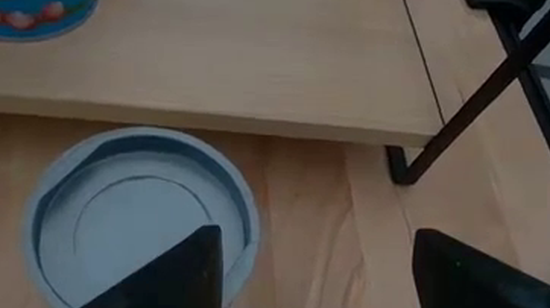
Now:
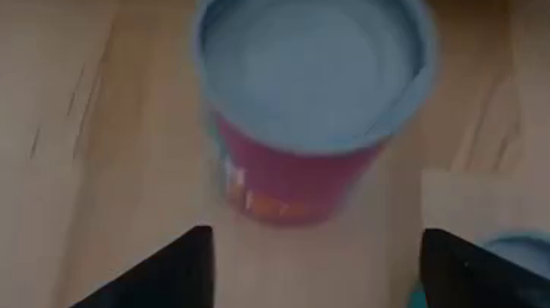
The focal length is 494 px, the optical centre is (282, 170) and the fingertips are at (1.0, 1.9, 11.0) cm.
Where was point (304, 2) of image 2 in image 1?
[139, 182]
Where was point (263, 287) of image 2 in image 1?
out of view
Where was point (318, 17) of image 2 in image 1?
[152, 195]
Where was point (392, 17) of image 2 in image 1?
[223, 193]
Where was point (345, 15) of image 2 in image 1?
[179, 193]
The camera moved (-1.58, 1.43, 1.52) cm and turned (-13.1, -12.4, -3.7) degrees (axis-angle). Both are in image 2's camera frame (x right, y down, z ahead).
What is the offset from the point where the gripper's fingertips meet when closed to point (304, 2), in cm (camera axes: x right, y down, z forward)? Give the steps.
Match in image 1: (139, 182)
Lens distortion: small
With the camera's turn undone = (139, 182) rotated by (13.1, 12.4, 3.7) degrees = (251, 63)
Disparity in y = 63 - 2 = 61 px
Pixels from centre = 63 - 170 = -107 px
Depth = (focal length * move down - pixels from centre * move ahead) / disparity = (494 * 1.43 - (-107) * 1.52) / 61 = (706.42 - (-162.64)) / 61 = 869.06 / 61 = 14.2 cm
Right of the camera = (x - centre x) * depth / focal length = (304 - 282) * 14.2 / 494 = 0.6 cm
Down from the camera = (y - centre y) * depth / focal length = (2 - 170) * 14.2 / 494 = -4.8 cm
Offset = (right, down, depth) - fingertips = (0.6, -4.8, 14.2) - (1.0, 1.9, 11.0) = (-0.4, -6.7, 3.2) cm
Between the fingers? no
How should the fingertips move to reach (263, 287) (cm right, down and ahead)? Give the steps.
Match in image 1: out of view, so can't triangulate
Estimated depth: about 18.7 cm
Right of the camera = (x - centre x) * depth / focal length = (263 - 282) * 18.7 / 494 = -0.7 cm
Down from the camera = (y - centre y) * depth / focal length = (287 - 170) * 18.7 / 494 = 4.4 cm
Offset = (right, down, depth) - fingertips = (-0.7, 4.4, 18.7) - (1.0, 1.9, 11.0) = (-1.7, 2.5, 7.7) cm
Between the fingers? no
